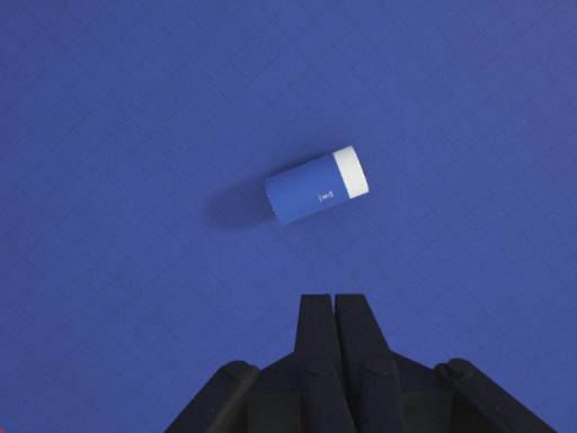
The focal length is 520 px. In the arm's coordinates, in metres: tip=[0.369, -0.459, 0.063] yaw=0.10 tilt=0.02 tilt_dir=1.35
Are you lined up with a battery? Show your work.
Battery: at (317, 185)
Where the gripper would land: (309, 190)
Error right in the picture ≈ 0.004 m
Error up in the picture ≈ 0.003 m
Picture right, in the arm's axes = (cos(yaw), sin(yaw)) = (cos(0.10), sin(0.10)) = (0.995, 0.100)
Picture up, in the arm's axes = (-sin(yaw), cos(yaw)) = (-0.100, 0.995)
Move = error right * picture right + error up * picture up = 0.004 * (0.995, 0.100) + 0.003 * (-0.100, 0.995) = (0.004, 0.003) m
New position = tip + move = (0.369, -0.459) + (0.004, 0.003) = (0.373, -0.456) m
Length of the move = sqrt(0.004^2 + 0.003^2) = 0.005 m
Lined up (within 0.02 m)? 0.005 < 0.02, so yes
